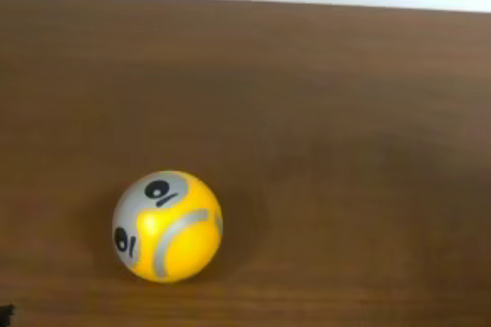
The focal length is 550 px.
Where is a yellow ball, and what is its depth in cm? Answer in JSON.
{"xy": [168, 215], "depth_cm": 27.4}
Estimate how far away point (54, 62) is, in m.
0.492
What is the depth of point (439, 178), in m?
0.377
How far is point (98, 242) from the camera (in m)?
0.321
